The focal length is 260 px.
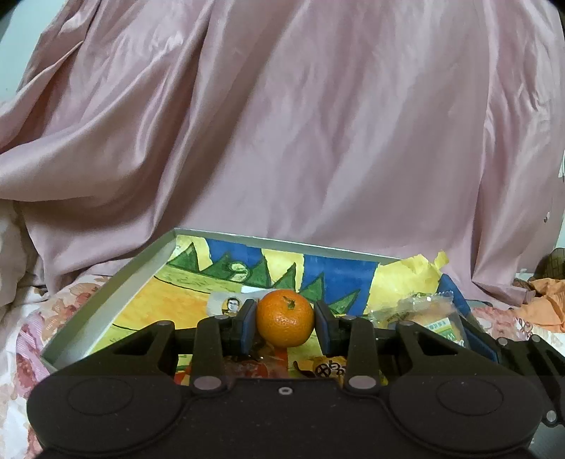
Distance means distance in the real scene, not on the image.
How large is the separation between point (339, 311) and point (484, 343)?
0.166 metres

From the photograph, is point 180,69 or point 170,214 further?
point 170,214

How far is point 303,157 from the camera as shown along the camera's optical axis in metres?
0.401

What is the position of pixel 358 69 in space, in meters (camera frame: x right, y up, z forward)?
(0.112, 0.268, 0.333)

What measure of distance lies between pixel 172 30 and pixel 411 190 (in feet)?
1.542

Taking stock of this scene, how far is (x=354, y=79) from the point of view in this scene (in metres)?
0.340

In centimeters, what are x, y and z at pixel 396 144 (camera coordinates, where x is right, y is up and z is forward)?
(17.0, 15.2, 36.2)

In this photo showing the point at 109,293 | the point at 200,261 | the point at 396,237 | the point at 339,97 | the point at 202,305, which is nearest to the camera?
the point at 109,293

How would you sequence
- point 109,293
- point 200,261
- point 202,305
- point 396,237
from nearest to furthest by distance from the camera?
point 109,293, point 202,305, point 200,261, point 396,237

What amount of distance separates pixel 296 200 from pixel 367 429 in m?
0.392

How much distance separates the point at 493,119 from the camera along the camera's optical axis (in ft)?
1.281

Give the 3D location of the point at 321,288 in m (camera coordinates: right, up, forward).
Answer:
(0.043, -0.054, 0.311)

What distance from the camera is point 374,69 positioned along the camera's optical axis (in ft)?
1.050

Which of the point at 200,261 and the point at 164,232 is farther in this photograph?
the point at 164,232

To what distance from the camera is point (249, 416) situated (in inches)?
1.91

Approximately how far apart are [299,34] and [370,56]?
0.136 meters

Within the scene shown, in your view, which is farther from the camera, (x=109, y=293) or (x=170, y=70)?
(x=170, y=70)

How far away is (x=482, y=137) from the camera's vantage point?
1.334ft

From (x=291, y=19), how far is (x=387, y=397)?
51.8 cm

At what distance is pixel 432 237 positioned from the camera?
47.1 centimetres

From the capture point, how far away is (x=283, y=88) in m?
0.385

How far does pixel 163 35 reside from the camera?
27.3 centimetres

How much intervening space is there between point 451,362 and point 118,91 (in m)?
0.408
